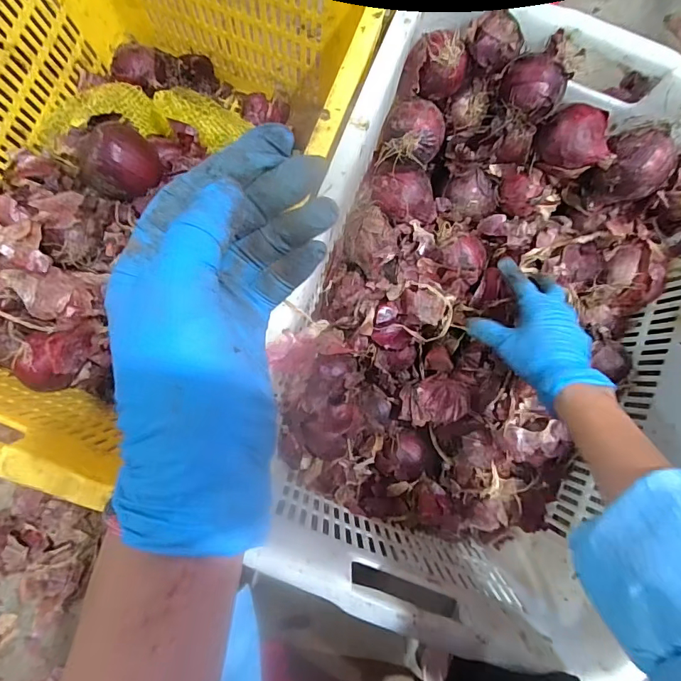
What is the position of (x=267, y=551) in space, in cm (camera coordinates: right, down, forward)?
(-6.4, 18.6, 38.9)

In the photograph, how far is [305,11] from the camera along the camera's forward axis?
1.751ft

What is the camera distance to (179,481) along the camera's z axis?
5.99 inches

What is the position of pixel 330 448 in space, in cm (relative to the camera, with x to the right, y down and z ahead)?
(-1.2, 13.6, 55.9)

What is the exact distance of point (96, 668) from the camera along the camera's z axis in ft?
0.52

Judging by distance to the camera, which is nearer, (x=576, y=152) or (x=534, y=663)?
(x=534, y=663)

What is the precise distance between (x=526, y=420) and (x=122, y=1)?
804 millimetres

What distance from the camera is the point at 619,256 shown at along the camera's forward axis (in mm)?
545

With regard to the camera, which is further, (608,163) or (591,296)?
(591,296)

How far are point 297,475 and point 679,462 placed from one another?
1.386 ft

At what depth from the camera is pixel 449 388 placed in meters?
0.54

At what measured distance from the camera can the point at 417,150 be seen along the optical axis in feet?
1.60

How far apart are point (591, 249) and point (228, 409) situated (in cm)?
52.3

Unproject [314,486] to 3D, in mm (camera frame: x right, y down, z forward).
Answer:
(-34, 193, 587)

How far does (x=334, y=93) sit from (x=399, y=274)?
8.32 inches

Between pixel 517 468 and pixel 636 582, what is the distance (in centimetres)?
36.1

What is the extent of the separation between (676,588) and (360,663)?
1.856 ft

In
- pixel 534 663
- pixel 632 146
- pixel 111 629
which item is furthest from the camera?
pixel 632 146

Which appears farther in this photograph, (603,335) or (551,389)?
(603,335)

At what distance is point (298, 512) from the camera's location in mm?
496

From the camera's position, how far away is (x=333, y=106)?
419 mm

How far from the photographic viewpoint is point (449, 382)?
1.784ft

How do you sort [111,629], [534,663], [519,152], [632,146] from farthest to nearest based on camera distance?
1. [519,152]
2. [632,146]
3. [534,663]
4. [111,629]
